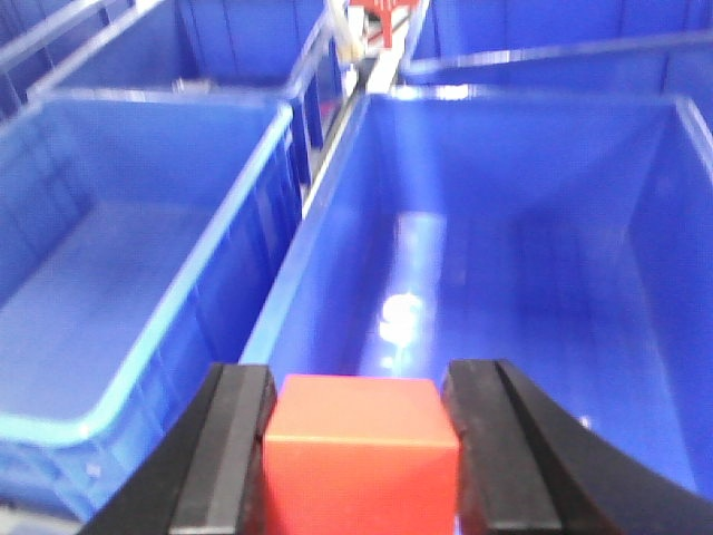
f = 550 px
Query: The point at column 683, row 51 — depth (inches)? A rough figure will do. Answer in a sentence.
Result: The depth of the point at column 683, row 51 is 26 inches.
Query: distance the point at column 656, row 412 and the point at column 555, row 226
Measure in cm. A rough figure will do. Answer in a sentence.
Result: From the point at column 656, row 412 to the point at column 555, row 226 it is 27 centimeters.
